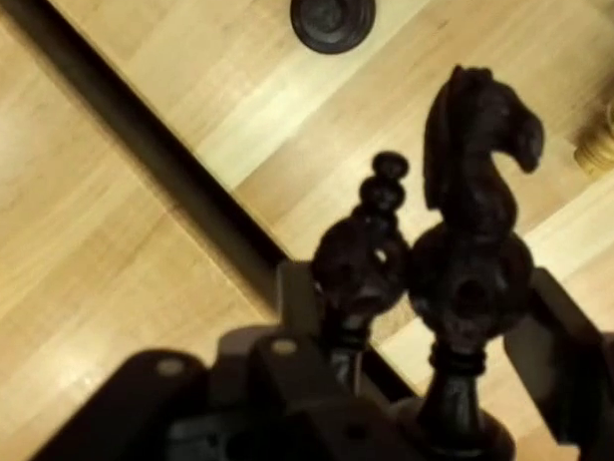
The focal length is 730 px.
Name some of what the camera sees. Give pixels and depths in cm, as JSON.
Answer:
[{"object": "dark pawn", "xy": [333, 10], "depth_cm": 30.9}, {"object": "dark knight", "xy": [474, 277], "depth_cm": 14.2}]

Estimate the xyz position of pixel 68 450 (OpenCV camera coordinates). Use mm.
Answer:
(-32, 29, 96)

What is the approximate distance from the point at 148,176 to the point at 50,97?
6.2cm

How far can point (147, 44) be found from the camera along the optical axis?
34.3cm

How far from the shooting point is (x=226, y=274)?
1.222 ft

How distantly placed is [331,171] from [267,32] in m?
0.070

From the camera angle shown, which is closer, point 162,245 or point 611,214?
point 611,214

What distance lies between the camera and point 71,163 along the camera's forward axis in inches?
14.57

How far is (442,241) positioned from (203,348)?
10.26 inches

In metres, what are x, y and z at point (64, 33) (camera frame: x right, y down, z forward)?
(-0.128, -0.103, 0.381)

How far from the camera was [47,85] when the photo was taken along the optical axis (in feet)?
1.179

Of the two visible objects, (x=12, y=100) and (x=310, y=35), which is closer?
(x=310, y=35)

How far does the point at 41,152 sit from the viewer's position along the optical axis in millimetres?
371

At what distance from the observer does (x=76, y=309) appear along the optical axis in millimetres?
396

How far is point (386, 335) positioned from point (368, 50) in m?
0.138

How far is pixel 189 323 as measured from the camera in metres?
0.384

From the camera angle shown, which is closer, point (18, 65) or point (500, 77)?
point (500, 77)

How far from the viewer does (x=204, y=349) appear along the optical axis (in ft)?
1.270
